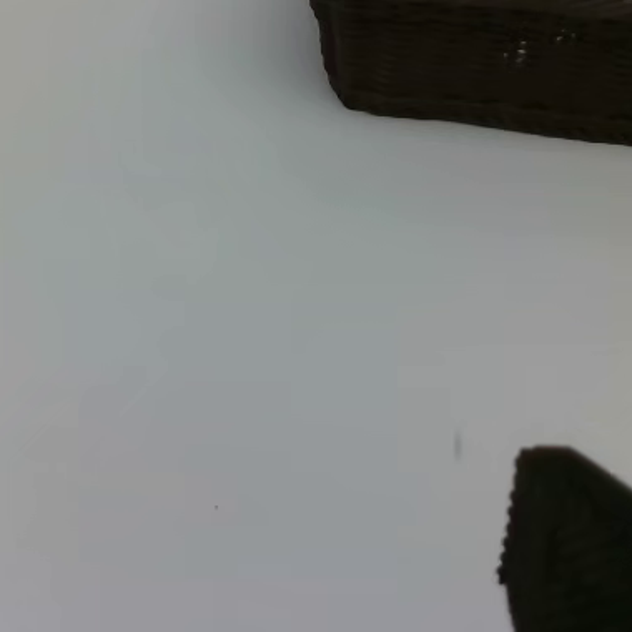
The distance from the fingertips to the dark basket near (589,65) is 0.41 m.
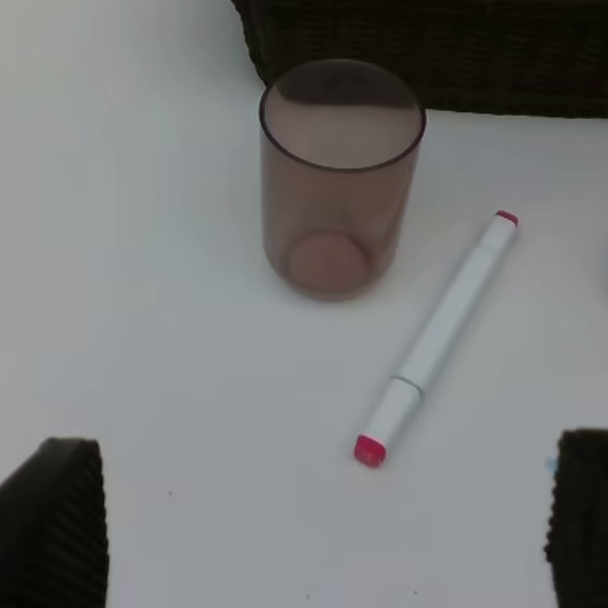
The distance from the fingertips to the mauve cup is 0.32 m.
